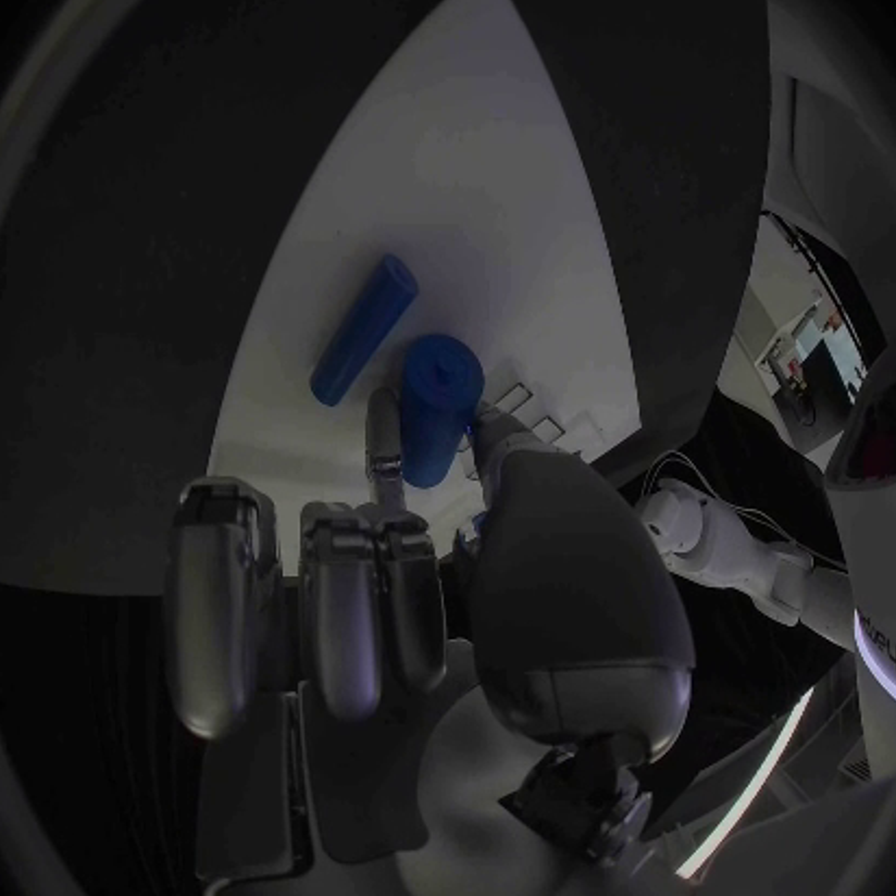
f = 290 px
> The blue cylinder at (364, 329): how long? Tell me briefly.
I'd put the blue cylinder at (364, 329) at 5.0 cm.
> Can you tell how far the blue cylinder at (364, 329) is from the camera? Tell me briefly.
About 8.7 cm.
